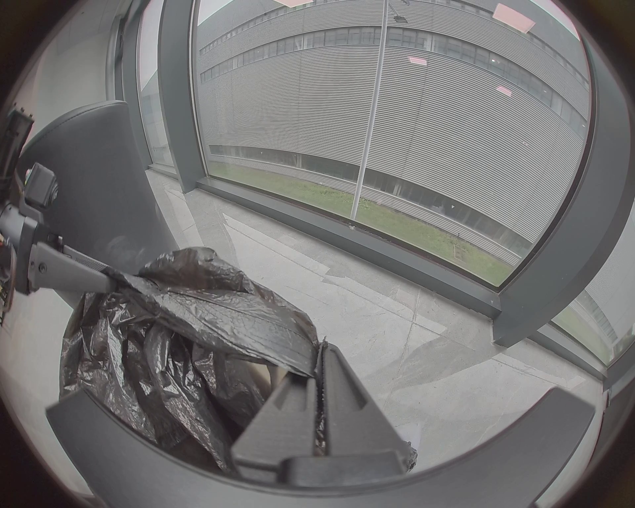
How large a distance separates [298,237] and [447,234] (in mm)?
428

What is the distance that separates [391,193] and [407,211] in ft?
0.218

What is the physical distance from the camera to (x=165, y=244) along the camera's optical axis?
292 millimetres

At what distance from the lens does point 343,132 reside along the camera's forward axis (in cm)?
38.5

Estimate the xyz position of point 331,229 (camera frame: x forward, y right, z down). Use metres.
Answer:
(0.502, 0.042, -0.074)

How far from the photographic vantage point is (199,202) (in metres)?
0.671

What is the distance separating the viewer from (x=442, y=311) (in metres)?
0.354

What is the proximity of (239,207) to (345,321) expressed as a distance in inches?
22.72

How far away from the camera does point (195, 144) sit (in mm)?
662

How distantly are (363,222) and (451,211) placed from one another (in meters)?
0.250

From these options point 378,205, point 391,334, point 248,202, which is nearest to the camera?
point 391,334

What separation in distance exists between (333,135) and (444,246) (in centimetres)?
43.1

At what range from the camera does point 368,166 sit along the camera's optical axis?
0.407m

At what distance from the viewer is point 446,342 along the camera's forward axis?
29.9cm

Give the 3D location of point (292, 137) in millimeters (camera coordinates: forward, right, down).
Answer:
(460, -74, -358)

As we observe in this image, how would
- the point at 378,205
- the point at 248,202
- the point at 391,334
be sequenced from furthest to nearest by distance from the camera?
1. the point at 248,202
2. the point at 378,205
3. the point at 391,334

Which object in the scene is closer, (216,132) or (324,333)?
(324,333)

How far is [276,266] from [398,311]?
1.034ft

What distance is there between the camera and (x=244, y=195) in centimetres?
63.9

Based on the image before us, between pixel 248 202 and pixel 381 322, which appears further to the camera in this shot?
pixel 248 202

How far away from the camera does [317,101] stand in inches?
14.25

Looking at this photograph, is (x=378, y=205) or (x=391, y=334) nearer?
(x=391, y=334)

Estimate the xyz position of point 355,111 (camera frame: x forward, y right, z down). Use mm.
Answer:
(339, 94, -348)
